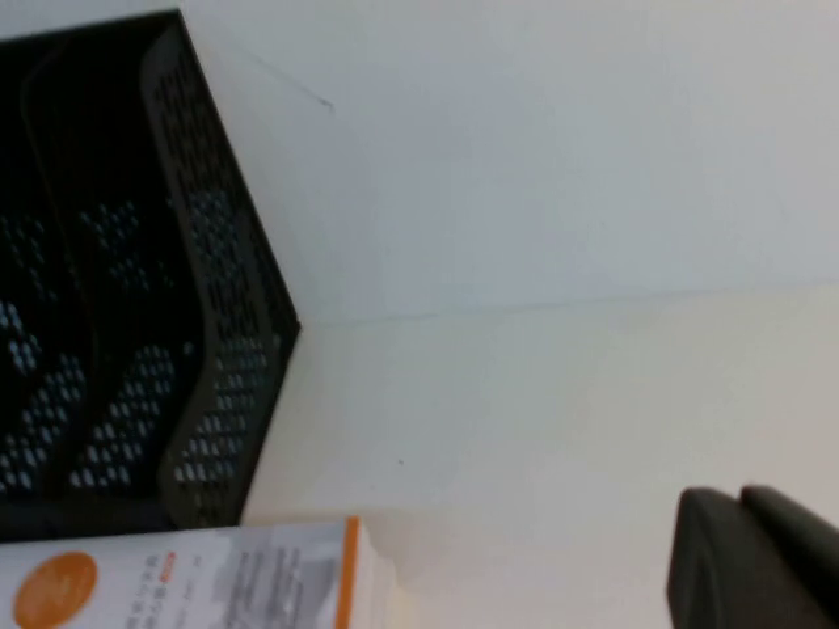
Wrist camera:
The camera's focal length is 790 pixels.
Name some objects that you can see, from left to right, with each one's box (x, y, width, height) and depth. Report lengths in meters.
- black plastic basket: [0, 13, 299, 526]; 0.693 m
- white orange box: [0, 518, 396, 111]; 0.427 m

